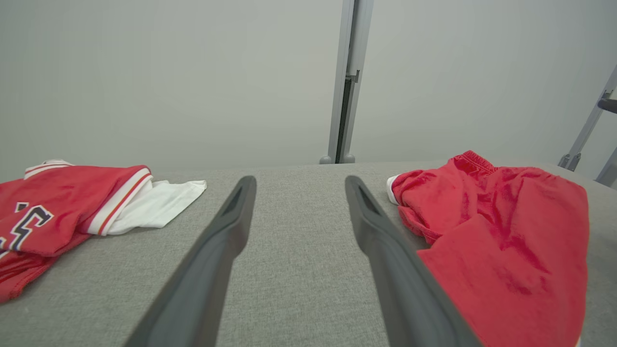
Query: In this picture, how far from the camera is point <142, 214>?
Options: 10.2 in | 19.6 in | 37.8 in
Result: 10.2 in
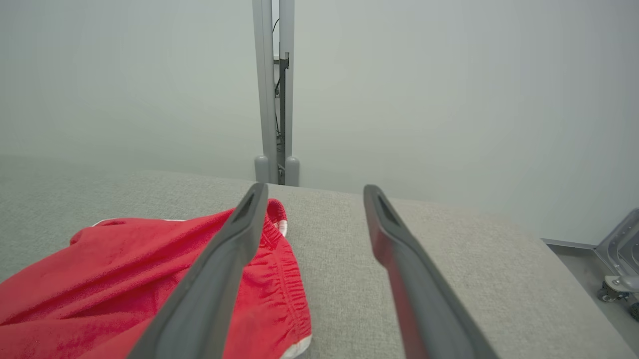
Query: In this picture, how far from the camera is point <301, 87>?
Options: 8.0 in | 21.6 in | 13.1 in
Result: 21.6 in
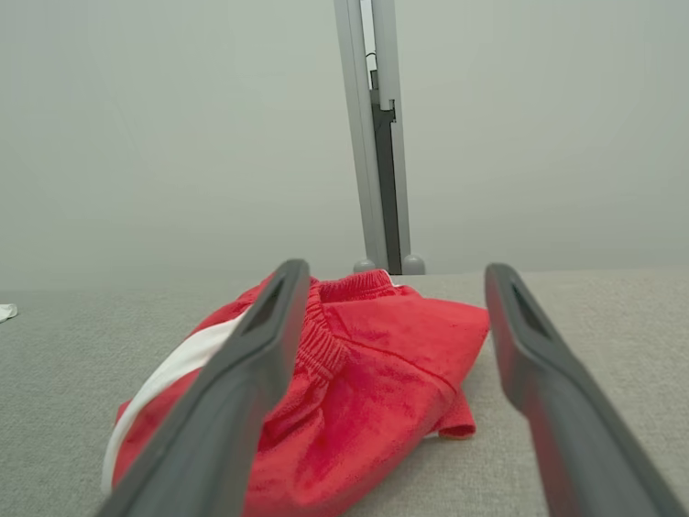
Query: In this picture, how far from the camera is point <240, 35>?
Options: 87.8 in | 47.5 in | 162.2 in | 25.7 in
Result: 25.7 in
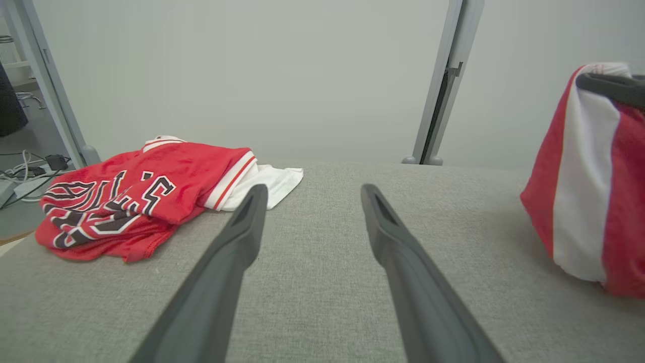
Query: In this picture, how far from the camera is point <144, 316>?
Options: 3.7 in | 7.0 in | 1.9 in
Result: 7.0 in
